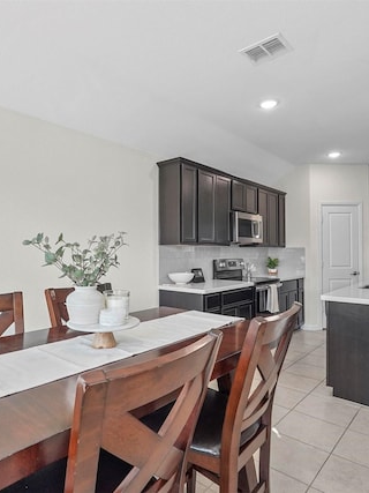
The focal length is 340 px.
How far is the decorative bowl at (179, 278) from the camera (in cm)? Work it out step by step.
Endpoints: (168, 277), (194, 276)
Actual size ≈ 30.4 cm
Size in pixels = √((194 - 168)² + (277 - 276)²) = 26 px
Depth = focal length × actual size / size in pixels = 340 × 30.4 / 26 = 397.5 cm
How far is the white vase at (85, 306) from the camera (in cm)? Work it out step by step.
Endpoints: (85, 286), (85, 326)
Actual size ≈ 16.9 cm
Size in pixels = 326 - 286 = 40 px
Depth = focal length × actual size / size in pixels = 340 × 16.9 / 40 = 143.6 cm
